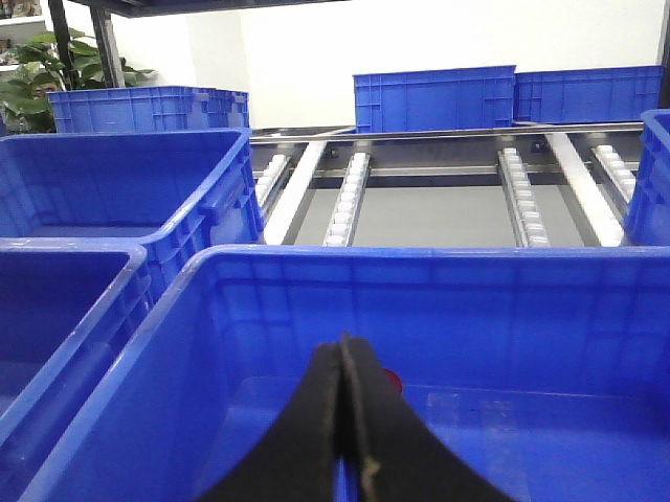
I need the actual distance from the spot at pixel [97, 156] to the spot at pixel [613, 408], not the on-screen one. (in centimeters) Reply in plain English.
The distance separating the spot at pixel [97, 156] and the spot at pixel [613, 408] is roughly 76.1 cm.
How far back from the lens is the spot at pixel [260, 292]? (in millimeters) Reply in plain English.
From the viewpoint of this photo, the spot at pixel [260, 292] is 479 mm away.
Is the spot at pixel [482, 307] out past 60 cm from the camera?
No
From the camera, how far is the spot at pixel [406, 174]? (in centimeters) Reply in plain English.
In this image, the depth of the spot at pixel [406, 174] is roughly 105.3 cm.
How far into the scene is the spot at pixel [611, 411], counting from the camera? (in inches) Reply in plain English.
Looking through the camera, the spot at pixel [611, 411] is about 18.2 in away.
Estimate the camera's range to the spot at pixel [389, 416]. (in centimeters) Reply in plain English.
The depth of the spot at pixel [389, 416] is 8.1 cm.
